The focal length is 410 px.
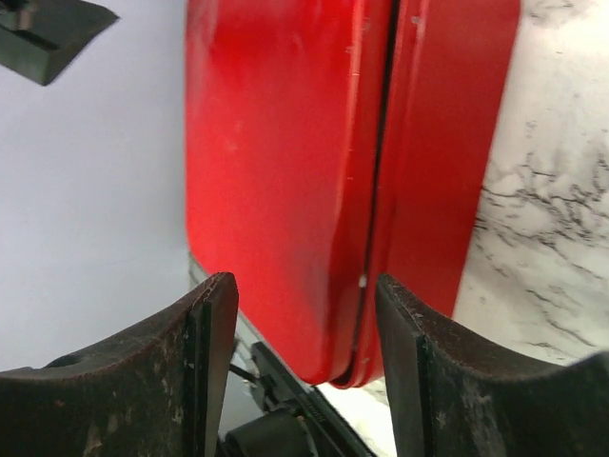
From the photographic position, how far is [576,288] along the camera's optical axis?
149mm

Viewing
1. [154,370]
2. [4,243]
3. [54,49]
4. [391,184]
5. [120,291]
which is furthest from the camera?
[120,291]

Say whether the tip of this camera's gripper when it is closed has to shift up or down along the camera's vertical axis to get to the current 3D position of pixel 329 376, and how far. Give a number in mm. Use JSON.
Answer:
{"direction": "down", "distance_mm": 41}

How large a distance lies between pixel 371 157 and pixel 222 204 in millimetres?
116

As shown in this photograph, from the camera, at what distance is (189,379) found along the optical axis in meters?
0.097

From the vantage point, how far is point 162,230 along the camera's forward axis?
51.7 cm

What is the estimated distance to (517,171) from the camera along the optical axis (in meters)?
0.161

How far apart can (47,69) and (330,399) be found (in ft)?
0.917

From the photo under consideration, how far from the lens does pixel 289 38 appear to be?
0.518 ft

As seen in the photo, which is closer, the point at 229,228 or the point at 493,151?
the point at 493,151

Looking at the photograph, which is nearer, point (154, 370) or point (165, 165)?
point (154, 370)

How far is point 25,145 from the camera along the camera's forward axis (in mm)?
407

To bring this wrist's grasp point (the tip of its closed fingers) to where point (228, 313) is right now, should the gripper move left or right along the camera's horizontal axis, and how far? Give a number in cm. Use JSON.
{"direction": "left", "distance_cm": 2.5}

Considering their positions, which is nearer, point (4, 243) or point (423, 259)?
point (423, 259)

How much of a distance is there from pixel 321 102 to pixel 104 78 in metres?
0.360

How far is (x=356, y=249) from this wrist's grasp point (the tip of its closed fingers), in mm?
22

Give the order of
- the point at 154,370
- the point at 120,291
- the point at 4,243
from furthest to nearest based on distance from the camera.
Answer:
the point at 120,291 → the point at 4,243 → the point at 154,370

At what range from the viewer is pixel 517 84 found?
0.512 feet

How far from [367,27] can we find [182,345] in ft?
0.344

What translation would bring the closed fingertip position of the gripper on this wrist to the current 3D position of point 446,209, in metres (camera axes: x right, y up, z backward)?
(0.058, 0.027, -0.017)

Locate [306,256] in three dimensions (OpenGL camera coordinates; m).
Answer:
(0.001, -0.011, -0.165)

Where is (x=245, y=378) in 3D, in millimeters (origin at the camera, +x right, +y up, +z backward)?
(-63, -159, -440)

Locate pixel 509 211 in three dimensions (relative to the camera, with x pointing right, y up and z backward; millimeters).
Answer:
(85, 7, -167)

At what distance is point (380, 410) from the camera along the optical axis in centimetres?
26.2

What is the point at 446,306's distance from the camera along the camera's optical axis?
7.61 inches

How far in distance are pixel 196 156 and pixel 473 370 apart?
22.6 cm

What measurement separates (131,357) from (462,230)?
5.73 inches
